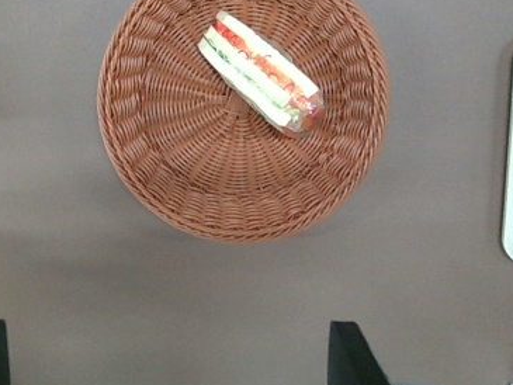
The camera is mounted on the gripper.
What tool-frame translation puts the tip on the sandwich?
right by 5.7 cm, then up by 6.8 cm, then forward by 35.0 cm
Along the approach direction, how far must the gripper still advance to reach the round reddish-brown basket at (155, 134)?
~44.5 cm
Need the left-right offset of the round reddish-brown basket wrt the fingertips.
left by 4.9 cm
